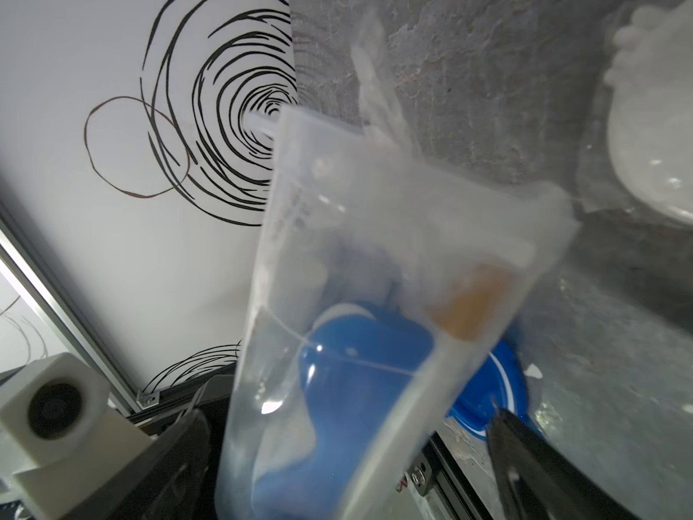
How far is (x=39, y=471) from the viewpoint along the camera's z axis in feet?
0.375

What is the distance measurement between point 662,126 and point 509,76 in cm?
5.6

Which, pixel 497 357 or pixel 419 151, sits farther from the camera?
pixel 419 151

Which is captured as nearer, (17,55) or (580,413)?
(580,413)

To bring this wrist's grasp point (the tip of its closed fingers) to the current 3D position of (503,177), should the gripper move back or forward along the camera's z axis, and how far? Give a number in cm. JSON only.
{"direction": "forward", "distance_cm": 3.8}

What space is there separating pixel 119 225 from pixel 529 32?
0.516 meters

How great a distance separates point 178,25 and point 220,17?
1.97 inches

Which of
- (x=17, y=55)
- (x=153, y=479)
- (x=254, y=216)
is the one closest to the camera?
(x=153, y=479)

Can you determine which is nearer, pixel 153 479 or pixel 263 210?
pixel 153 479

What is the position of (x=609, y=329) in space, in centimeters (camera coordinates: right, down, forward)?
(10.0, 2.5, 10.9)

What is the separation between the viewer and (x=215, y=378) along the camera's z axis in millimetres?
185

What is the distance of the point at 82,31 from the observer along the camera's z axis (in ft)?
1.050

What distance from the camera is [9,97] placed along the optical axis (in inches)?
12.64

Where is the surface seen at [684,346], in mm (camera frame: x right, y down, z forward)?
(107, 26, 91)

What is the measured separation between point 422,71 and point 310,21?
0.183 m

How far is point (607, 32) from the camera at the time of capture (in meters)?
0.089

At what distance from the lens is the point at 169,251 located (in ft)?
1.575

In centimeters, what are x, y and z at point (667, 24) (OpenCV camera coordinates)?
(8.7, -5.9, 7.7)

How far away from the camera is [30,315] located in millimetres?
430

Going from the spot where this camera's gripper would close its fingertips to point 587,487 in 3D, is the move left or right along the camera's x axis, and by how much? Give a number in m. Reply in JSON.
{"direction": "right", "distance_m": 0.051}

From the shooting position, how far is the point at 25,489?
0.360ft

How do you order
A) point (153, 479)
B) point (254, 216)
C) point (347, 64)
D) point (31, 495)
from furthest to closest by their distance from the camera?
point (254, 216) > point (347, 64) > point (31, 495) > point (153, 479)

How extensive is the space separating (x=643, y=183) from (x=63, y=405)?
0.743 ft

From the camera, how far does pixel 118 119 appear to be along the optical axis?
369 millimetres

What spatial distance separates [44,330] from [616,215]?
66.7 cm

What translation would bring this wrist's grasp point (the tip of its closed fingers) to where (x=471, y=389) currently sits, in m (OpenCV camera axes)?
(0.080, 0.028, 0.092)

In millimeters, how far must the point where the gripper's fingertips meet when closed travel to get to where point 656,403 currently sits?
108
